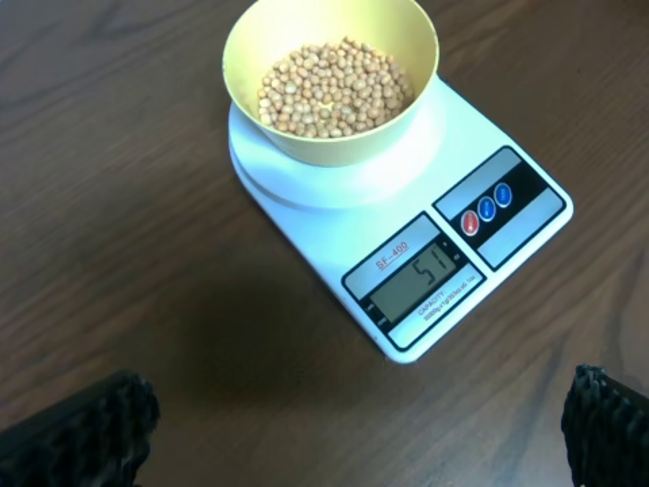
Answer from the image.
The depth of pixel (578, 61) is 321 millimetres.
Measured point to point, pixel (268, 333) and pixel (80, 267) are 137 millimetres apart.
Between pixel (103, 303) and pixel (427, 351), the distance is 205 millimetres.
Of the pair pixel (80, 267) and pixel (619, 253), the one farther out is pixel (80, 267).
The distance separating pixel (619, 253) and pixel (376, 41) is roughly 206 millimetres.
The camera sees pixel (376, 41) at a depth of 281 millimetres.
